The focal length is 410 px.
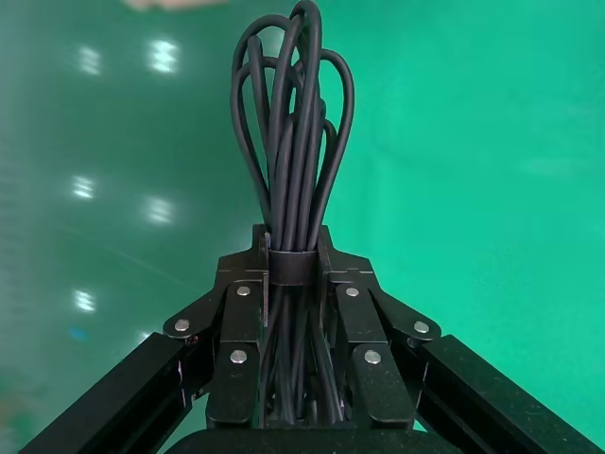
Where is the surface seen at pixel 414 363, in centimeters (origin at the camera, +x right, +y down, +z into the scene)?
(2.9, 3.5, 10.8)

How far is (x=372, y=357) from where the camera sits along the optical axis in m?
0.096

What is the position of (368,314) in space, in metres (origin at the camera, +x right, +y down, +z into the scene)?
(0.018, 0.024, 0.113)

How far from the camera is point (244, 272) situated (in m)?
0.134

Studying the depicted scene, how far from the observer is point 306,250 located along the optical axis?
0.153 meters

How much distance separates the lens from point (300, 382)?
0.150m

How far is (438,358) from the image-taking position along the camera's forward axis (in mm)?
100

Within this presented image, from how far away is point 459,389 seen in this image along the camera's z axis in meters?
0.095

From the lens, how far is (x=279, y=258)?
0.147m

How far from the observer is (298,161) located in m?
0.145

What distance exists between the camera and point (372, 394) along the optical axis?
8.5 cm
